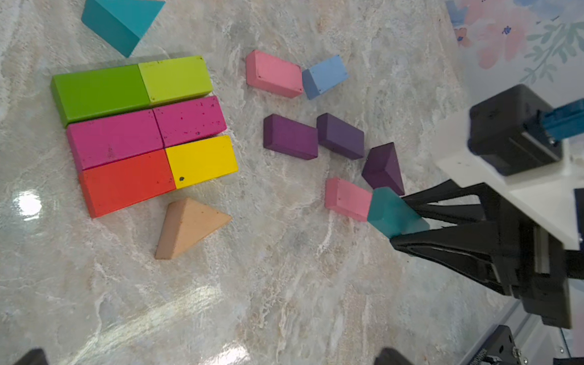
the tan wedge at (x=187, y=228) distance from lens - 22.1 cm
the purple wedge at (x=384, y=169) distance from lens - 40.2 cm
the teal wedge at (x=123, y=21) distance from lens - 21.0 cm
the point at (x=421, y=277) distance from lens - 46.5 cm
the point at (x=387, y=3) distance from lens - 53.7 cm
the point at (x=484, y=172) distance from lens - 21.0 cm
